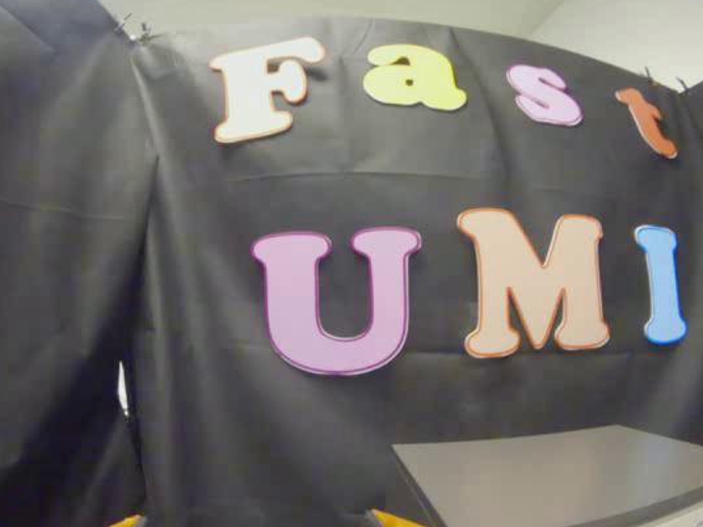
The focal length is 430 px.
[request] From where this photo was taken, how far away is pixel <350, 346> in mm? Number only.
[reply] 639
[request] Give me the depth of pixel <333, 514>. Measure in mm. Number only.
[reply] 566
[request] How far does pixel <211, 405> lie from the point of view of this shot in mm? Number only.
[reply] 597
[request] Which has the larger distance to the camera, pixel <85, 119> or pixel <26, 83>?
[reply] pixel <85, 119>
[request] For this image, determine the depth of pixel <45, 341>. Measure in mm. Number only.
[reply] 428
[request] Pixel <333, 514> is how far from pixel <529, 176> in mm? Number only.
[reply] 722
